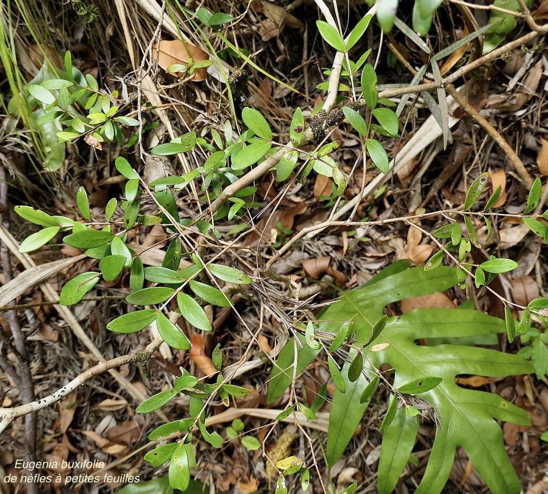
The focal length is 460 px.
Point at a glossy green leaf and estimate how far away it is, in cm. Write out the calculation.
Pixel: (170, 274)
Edge pixels: (145, 275), (200, 270)
Size in pixels = √((200 − 145)² + (275 − 270)²) = 55 px
Physical size ≈ 3.5 cm
Distance = focal length × physical size / size in pixels = 460 × 3.5 / 55 = 29.3 cm
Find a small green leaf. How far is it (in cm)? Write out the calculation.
Pixel: (132, 321)
Edge pixels: (106, 329), (157, 313)
Size in pixels = √((157 − 106)² + (329 − 313)²) = 53 px
Physical size ≈ 3.1 cm
Distance = focal length × physical size / size in pixels = 460 × 3.1 / 53 = 26.9 cm
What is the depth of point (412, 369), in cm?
38.8
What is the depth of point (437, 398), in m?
0.38
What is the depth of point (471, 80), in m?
0.42
